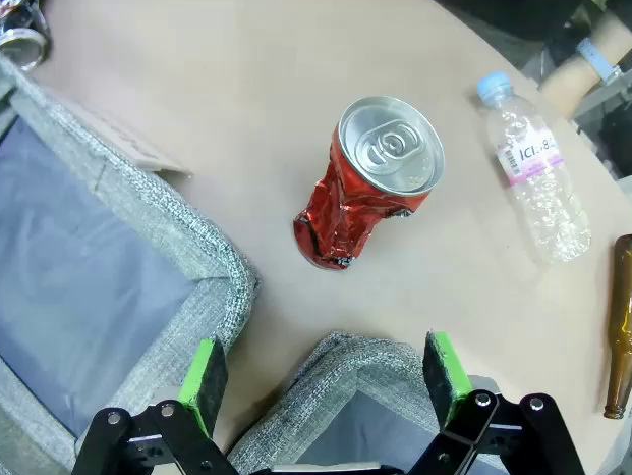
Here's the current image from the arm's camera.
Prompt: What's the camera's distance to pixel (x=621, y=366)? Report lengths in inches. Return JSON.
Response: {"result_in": 10.4}

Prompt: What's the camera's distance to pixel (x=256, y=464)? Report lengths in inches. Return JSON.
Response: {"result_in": 6.1}

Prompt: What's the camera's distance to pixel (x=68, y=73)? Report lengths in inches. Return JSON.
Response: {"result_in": 10.0}

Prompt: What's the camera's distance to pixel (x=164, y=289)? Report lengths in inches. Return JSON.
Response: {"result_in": 8.8}

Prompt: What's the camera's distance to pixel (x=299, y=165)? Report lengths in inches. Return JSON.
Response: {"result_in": 10.5}

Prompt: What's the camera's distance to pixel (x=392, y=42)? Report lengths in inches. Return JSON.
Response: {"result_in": 11.7}

